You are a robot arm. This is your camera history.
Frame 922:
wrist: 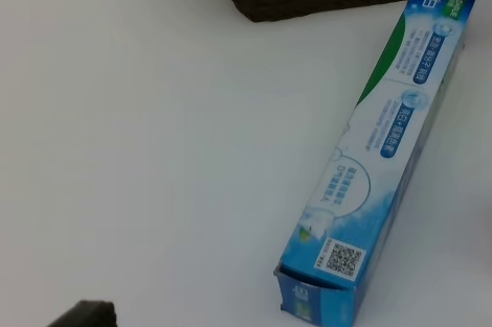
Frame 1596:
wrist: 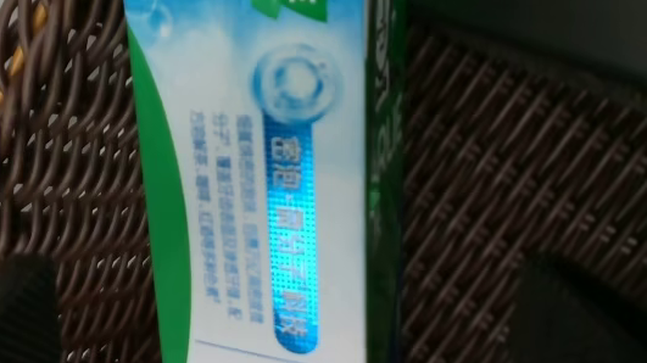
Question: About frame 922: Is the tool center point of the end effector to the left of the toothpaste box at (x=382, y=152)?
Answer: Yes

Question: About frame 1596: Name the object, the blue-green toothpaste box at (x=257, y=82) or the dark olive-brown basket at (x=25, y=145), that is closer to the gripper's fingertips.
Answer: The blue-green toothpaste box

